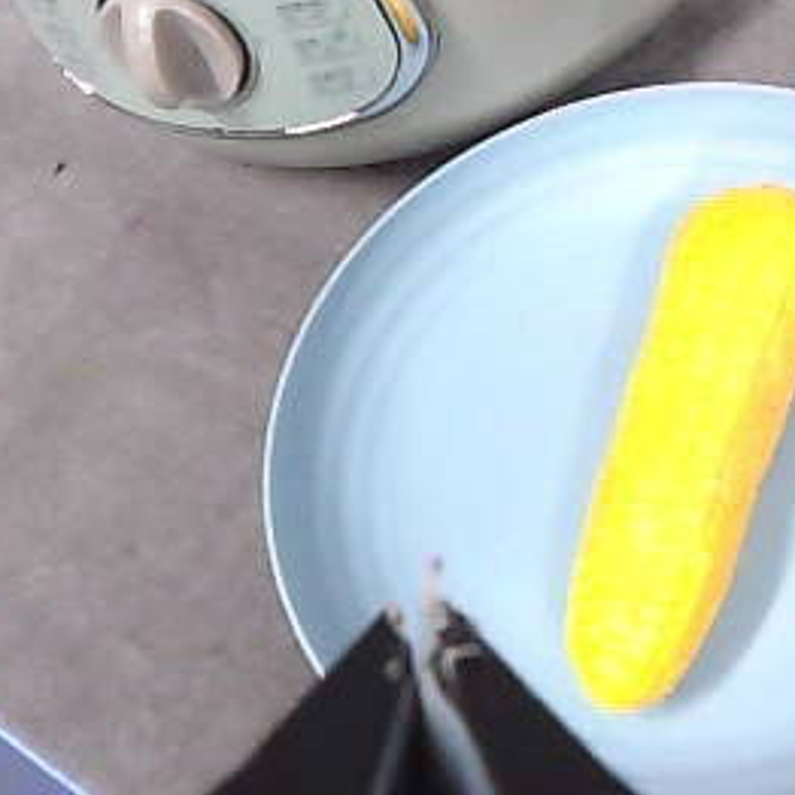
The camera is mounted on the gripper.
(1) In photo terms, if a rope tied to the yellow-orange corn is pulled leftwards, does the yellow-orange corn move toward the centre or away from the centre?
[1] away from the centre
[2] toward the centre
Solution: 2
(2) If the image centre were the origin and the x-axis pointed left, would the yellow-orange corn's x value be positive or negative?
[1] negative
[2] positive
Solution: 1
